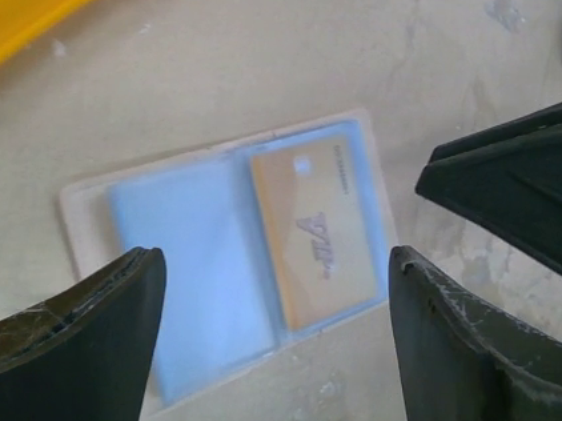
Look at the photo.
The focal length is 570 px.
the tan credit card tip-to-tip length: 8.6 cm
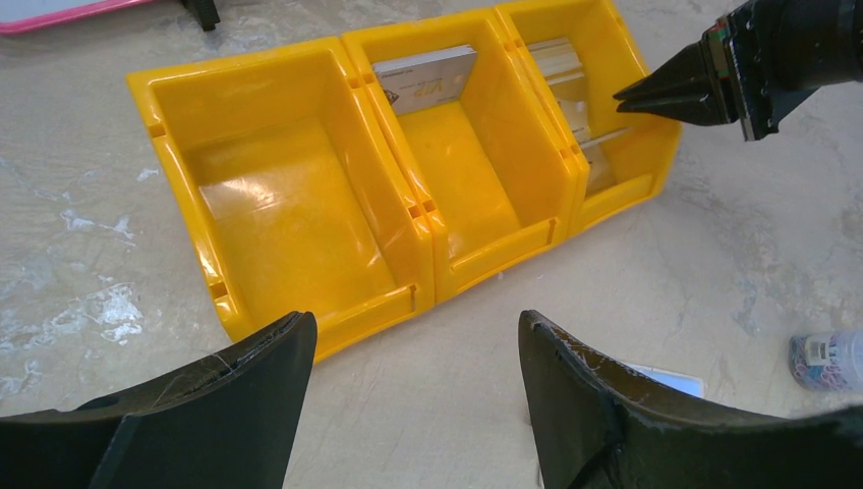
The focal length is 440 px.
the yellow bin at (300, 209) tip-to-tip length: 17.9 cm
